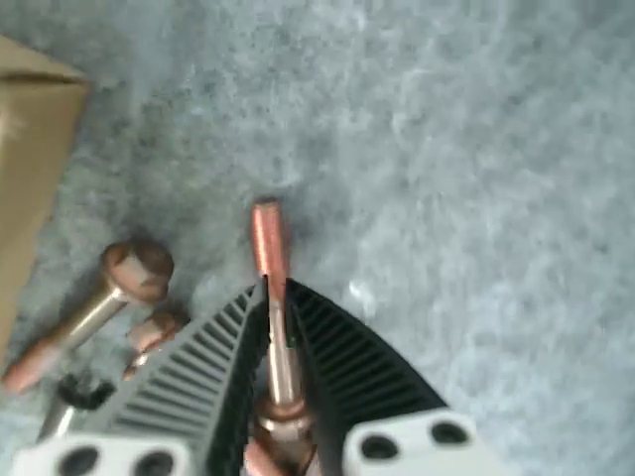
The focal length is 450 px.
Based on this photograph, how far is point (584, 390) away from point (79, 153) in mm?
177

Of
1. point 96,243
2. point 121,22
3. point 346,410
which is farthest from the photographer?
point 96,243

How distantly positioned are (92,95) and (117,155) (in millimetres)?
16

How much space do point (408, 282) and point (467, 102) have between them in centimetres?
5.4

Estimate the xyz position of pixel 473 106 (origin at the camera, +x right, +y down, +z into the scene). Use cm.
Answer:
(4.1, -3.5, 11.8)

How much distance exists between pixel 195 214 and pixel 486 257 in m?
0.087

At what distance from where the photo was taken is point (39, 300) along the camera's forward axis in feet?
0.473

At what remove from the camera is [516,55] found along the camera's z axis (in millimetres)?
113

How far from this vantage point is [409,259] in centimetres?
13.5

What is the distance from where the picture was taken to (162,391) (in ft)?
0.286

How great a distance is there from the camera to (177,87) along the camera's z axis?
118 mm

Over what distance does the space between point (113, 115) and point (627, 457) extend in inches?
8.25

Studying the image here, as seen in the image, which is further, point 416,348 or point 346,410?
point 416,348

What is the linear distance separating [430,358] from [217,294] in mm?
73

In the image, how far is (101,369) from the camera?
14.8 centimetres

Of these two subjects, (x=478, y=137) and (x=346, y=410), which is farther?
(x=478, y=137)

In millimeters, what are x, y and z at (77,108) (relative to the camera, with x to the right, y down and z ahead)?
(-62, -34, 116)

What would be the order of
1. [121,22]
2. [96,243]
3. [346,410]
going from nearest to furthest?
[346,410] → [121,22] → [96,243]

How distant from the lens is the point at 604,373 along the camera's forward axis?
150 mm

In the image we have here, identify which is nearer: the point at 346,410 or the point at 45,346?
the point at 346,410

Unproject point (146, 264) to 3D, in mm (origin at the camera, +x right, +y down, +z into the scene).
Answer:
(-48, 6, 126)

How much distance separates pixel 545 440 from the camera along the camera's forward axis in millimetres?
162

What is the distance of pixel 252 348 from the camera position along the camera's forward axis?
108 mm
